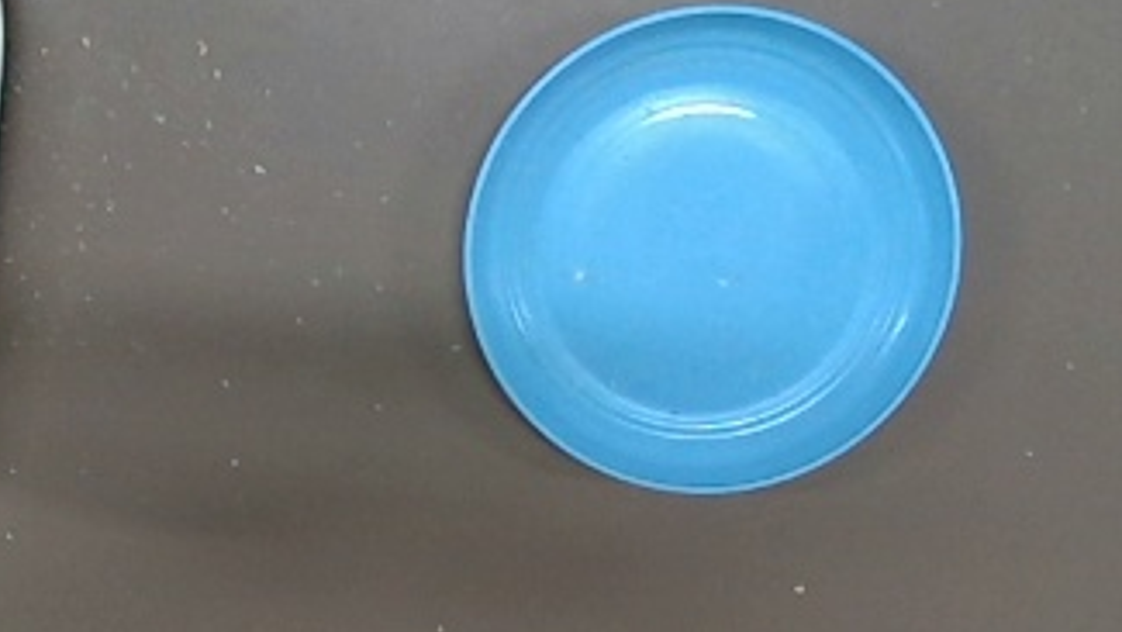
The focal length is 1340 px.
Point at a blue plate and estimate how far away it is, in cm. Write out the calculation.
Position in the image: (709, 257)
Opposite edges: (536, 426), (888, 74)
Size in pixels = √((888 - 536)² + (426 - 74)²) = 498 px
Real size ≈ 19.7 cm
Depth = focal length × real size / size in pixels = 1340 × 19.7 / 498 = 53.0 cm
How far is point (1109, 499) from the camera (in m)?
0.580
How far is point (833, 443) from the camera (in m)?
0.556
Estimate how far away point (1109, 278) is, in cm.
55.9
